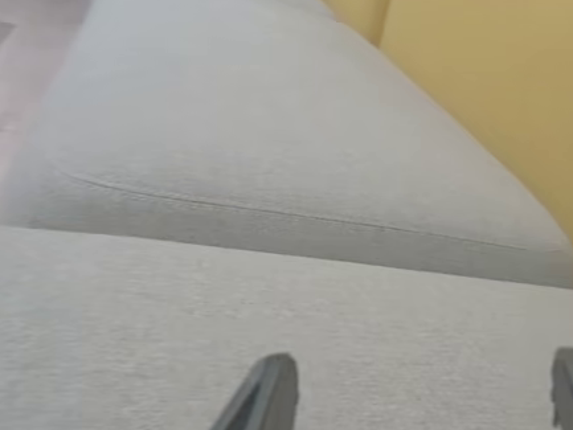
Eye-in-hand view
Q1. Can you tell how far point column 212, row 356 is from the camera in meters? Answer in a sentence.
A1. The estimated depth of point column 212, row 356 from the camera is 0.293 metres.

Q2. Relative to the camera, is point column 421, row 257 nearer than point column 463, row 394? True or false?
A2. false

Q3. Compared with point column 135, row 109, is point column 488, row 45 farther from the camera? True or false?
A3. true

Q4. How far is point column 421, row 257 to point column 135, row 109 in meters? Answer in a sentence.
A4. The vector from point column 421, row 257 to point column 135, row 109 has a length of 0.298 metres.

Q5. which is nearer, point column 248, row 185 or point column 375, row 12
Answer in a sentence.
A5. Between point column 248, row 185 and point column 375, row 12, the lens is nearest to point column 248, row 185.

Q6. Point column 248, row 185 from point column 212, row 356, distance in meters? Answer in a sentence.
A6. The actual distance between point column 248, row 185 and point column 212, row 356 is close to 0.308 metres.

